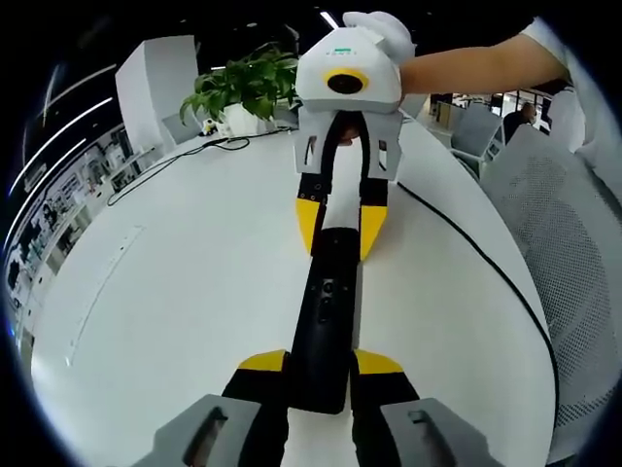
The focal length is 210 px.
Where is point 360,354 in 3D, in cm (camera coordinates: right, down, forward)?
(2.0, 5.6, 9.7)

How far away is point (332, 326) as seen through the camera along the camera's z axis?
12.4 cm

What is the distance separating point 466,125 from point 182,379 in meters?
1.856

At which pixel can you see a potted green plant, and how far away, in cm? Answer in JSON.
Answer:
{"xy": [248, 88], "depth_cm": 41.0}

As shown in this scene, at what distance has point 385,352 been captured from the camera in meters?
0.127

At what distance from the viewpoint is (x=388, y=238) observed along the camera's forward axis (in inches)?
8.02

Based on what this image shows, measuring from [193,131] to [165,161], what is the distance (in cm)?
139.0

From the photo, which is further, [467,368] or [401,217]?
[401,217]

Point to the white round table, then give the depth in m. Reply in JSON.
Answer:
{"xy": [194, 282], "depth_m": 0.182}

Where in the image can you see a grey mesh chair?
(573, 224)

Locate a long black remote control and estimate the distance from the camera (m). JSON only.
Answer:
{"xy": [326, 311], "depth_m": 0.132}

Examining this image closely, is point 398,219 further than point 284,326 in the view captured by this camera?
Yes

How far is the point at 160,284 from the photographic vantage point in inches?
7.15

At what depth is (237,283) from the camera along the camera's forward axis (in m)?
0.178

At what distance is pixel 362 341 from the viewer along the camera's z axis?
0.135 m

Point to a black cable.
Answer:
(489, 261)

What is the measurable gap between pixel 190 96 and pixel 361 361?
0.732 meters

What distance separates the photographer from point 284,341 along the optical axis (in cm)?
13.9

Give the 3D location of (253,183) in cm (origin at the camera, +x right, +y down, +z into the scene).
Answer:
(-11.4, -10.9, 31.7)

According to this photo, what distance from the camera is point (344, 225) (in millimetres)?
222

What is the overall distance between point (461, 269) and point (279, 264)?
0.179 m

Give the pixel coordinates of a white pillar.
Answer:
[155,83]

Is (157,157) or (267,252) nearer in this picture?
(267,252)
